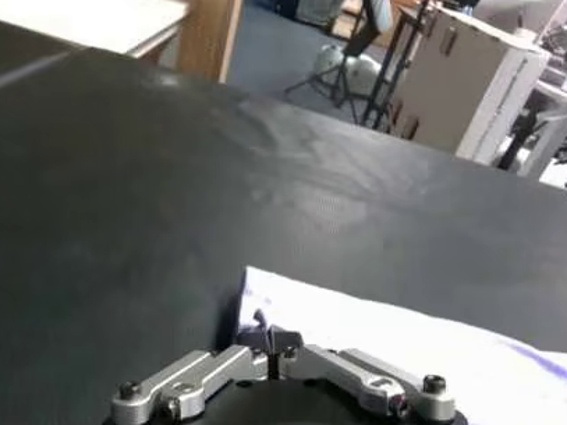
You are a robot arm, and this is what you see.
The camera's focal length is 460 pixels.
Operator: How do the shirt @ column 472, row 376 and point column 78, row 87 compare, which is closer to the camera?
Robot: the shirt @ column 472, row 376
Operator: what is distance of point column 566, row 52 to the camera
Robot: 257.0 cm
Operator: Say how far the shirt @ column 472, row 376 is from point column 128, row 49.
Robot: 62.2 cm
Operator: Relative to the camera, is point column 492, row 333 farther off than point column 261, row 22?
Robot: no
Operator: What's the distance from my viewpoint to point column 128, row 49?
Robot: 67.0 cm
